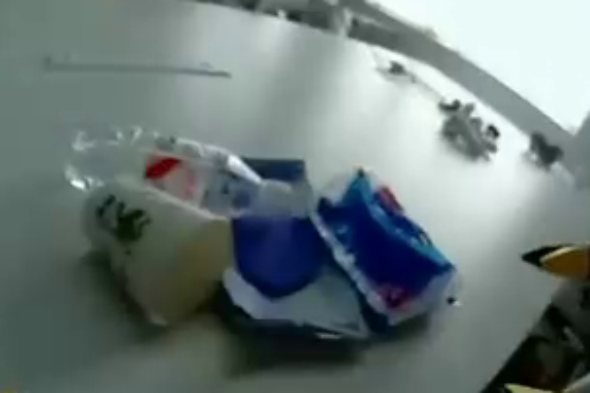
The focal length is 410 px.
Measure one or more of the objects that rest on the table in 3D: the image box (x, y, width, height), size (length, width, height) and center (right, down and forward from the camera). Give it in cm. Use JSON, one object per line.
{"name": "white paper cup", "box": [82, 179, 150, 146], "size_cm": [9.6, 4.6, 6.7], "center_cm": [-9.2, 3.4, 23.4]}

